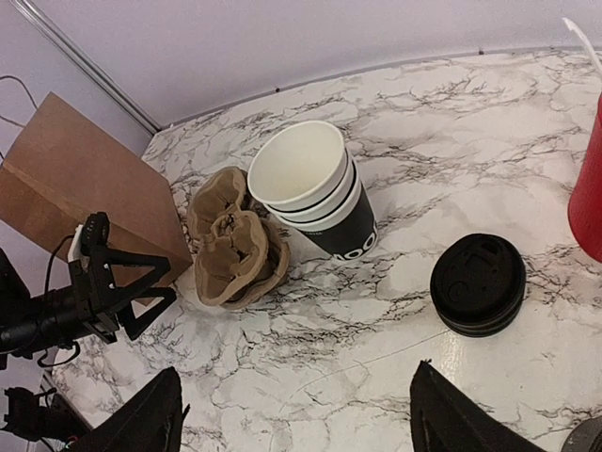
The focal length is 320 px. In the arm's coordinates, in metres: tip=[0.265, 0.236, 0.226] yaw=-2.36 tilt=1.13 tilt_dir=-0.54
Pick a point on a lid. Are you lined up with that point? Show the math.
Lid: pixel (477, 278)
Where the gripper would land if lowered straight down: (407, 402)
Error right in the picture ~ 0.081 m
Error up in the picture ~ 0.086 m
Picture right, in the arm's axes = (cos(yaw), sin(yaw)) = (cos(-2.36), sin(-2.36)) = (-0.710, -0.704)
Picture up, in the arm's axes = (-sin(yaw), cos(yaw)) = (0.704, -0.710)
Move = error right * picture right + error up * picture up = 0.081 * (-0.710, -0.704) + 0.086 * (0.704, -0.710) = (0.003, -0.118) m
New position = tip + move = (0.265, 0.236) + (0.003, -0.118) = (0.268, 0.118) m
Distance to move = sqrt(0.003**2 + (-0.118)**2) = 0.118 m
Lined up (within 0.02 m)? 0.118 >= 0.02, so no
